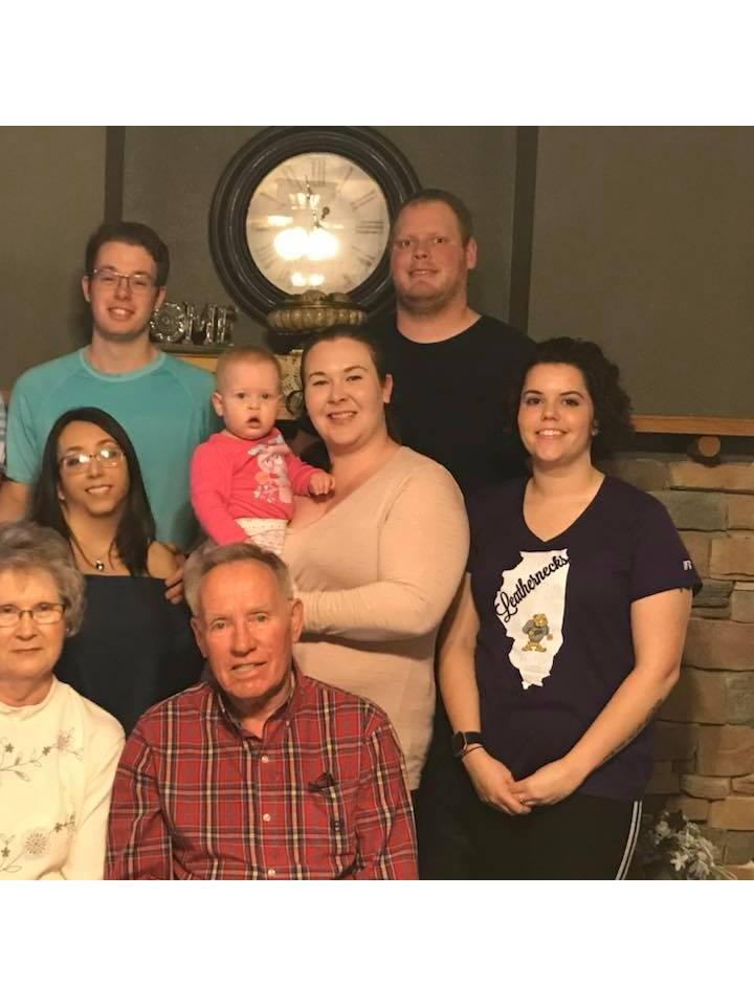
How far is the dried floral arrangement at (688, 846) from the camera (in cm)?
288.9
